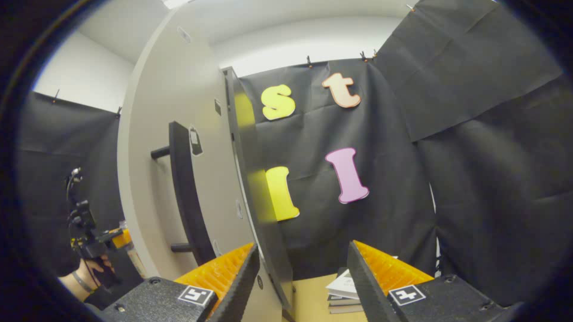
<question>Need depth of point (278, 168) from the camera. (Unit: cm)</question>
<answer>93.2</answer>
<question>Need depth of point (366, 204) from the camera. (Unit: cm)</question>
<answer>82.0</answer>
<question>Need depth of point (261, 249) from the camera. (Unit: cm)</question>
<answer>40.0</answer>
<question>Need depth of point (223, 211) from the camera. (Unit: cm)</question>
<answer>27.8</answer>
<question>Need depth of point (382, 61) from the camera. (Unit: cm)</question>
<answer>90.6</answer>
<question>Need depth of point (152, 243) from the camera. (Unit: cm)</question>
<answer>10.1</answer>
